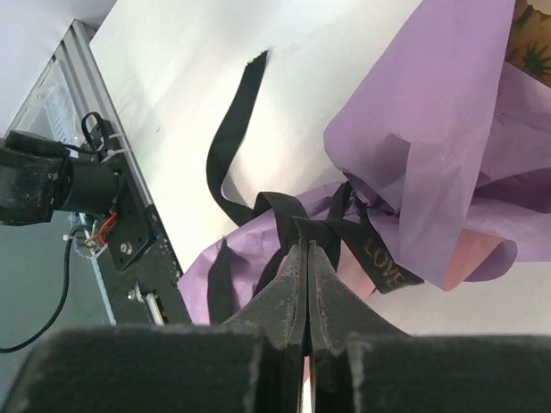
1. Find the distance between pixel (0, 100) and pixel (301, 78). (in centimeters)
58.7
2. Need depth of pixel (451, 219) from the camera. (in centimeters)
14.3
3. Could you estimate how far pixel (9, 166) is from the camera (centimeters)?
37.2
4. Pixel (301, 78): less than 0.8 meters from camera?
yes
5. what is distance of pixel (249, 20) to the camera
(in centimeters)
39.7
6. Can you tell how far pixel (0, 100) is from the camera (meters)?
0.681
